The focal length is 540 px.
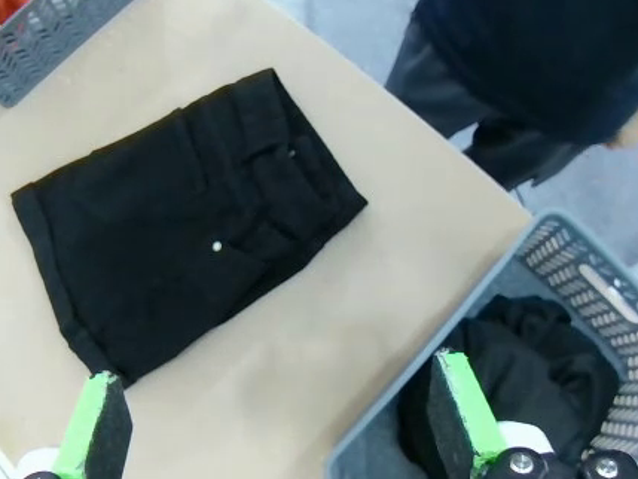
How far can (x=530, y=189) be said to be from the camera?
5.004 feet

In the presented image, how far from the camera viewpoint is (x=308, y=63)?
0.610m

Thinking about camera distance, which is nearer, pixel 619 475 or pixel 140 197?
pixel 619 475

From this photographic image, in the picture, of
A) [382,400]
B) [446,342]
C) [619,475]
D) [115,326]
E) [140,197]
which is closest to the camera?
[619,475]

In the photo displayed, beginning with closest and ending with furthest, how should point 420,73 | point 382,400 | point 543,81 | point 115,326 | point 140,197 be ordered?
point 382,400
point 115,326
point 140,197
point 543,81
point 420,73

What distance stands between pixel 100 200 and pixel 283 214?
0.638 feet

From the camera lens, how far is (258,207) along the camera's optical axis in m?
0.517

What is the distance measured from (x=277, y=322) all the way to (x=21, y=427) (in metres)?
0.307

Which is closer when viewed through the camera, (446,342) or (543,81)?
(446,342)

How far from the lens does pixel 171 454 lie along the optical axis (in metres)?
0.500

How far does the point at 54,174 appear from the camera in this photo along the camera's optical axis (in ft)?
1.829

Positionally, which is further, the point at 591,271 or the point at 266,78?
the point at 266,78

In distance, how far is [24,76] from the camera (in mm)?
570

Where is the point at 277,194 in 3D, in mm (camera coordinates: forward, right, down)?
(516, -40, -43)

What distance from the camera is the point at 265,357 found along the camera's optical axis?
527 millimetres

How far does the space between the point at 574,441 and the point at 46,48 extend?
69.6 centimetres

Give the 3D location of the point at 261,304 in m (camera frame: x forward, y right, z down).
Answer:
(0.539, -0.058, 0.065)

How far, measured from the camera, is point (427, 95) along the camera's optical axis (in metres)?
0.819

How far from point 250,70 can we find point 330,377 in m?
0.355

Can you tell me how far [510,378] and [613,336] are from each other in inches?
7.05

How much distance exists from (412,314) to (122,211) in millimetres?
313

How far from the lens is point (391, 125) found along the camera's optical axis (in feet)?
1.942

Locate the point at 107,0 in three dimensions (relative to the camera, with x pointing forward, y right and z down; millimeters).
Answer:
(595, -261, -298)
